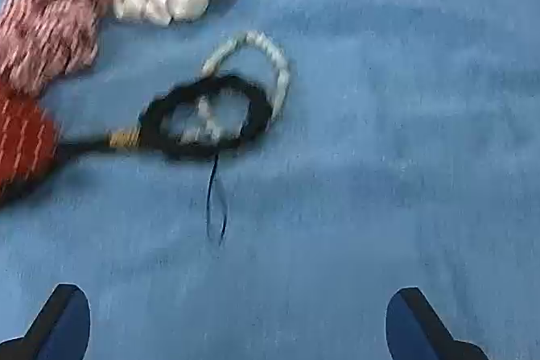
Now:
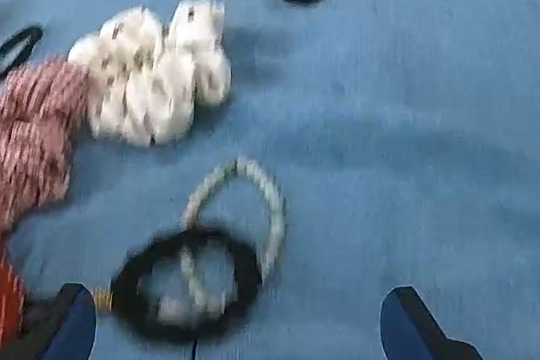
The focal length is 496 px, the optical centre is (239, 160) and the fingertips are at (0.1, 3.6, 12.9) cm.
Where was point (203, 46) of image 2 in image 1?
out of view
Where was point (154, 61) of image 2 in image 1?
out of view
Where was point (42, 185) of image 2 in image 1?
[73, 50]
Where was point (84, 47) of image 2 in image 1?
out of view
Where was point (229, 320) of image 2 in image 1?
[245, 142]
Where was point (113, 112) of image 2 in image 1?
out of view
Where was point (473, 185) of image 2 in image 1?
[450, 53]
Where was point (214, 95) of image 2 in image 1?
out of view
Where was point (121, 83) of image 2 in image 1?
out of view
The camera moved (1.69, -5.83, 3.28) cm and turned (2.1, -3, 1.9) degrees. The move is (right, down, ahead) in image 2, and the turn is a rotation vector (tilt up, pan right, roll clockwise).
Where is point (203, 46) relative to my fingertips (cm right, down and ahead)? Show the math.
Same point in image 1: out of view, so can't triangulate
Depth by eye ~ 23.7 cm
Right of the camera ~ -1.7 cm
Down from the camera ~ -5.6 cm
From the fingertips = (right, down, depth) - fingertips = (-1.7, -5.6, 23.7) - (0.1, 3.6, 12.9) = (-1.8, -9.2, 10.8) cm
Is that point where the fingertips would close? no
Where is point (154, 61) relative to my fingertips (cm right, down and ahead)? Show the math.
Same point in image 1: out of view, so can't triangulate
Depth by eye ~ 24.4 cm
Right of the camera = (x - centre x) * depth / focal length = (154 - 239) * 24.4 / 496 = -4.2 cm
Down from the camera = (y - centre y) * depth / focal length = (61 - 160) * 24.4 / 496 = -4.9 cm
From the fingertips = (right, down, depth) - fingertips = (-4.2, -4.9, 24.4) - (0.1, 3.6, 12.9) = (-4.3, -8.5, 11.5) cm
Is that point where the fingertips would close? no
